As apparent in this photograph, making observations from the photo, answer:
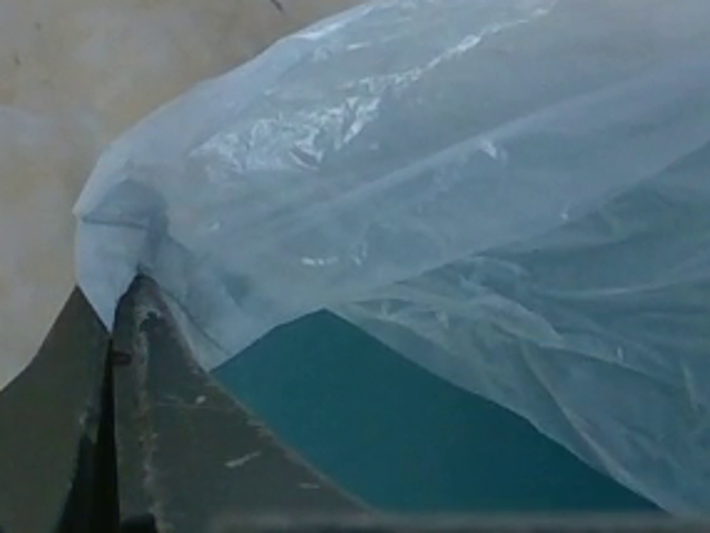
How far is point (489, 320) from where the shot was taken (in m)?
0.25

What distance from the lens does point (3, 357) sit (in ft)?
0.76

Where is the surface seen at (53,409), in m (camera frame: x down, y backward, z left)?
(0.013, -0.094, 0.027)

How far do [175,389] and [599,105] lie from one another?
148 mm

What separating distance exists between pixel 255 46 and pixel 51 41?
6.3 cm

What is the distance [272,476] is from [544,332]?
0.17m

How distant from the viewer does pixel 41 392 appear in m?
0.10

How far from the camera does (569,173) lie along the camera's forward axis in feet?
0.75

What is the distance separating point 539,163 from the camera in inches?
8.95

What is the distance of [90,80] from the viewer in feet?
0.79

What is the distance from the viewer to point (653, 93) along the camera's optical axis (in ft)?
0.75

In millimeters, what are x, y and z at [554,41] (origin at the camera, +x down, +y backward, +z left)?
(-45, -224, -39)

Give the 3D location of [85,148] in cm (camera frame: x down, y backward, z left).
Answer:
(-2.7, -24.2, 6.2)

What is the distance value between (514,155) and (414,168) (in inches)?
0.85

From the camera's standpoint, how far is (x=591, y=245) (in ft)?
0.81

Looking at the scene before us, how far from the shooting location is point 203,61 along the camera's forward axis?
266 mm
